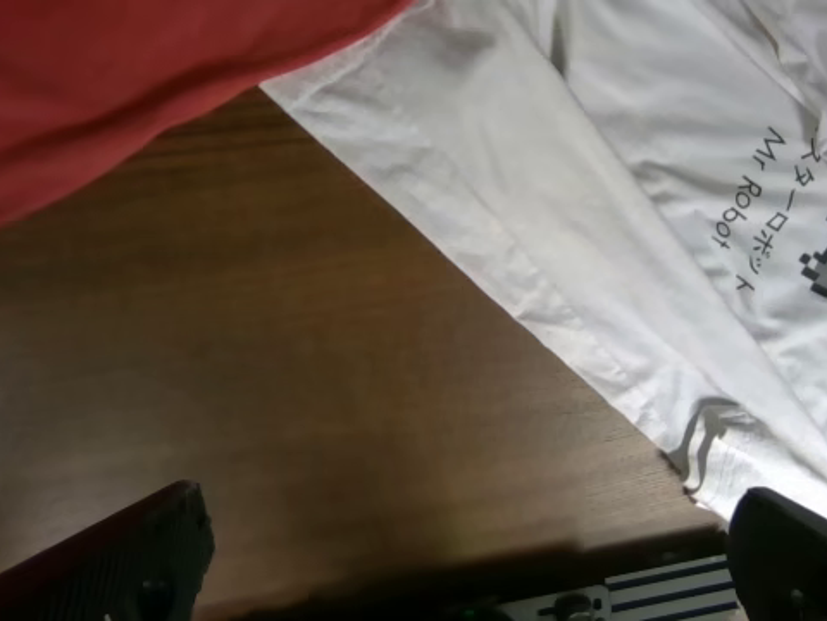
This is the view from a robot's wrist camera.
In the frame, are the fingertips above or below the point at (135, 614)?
The fingertips appear above the point at (135, 614) in the frame.
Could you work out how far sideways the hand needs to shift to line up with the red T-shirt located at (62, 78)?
The side-to-side move that centers the gripper on the red T-shirt located at (62, 78) is 8.6 in to the left.
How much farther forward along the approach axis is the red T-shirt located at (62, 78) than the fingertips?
Along the tool axis, the red T-shirt located at (62, 78) sits beyond the tool tip by 9.7 in.
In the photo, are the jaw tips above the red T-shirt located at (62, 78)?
No.
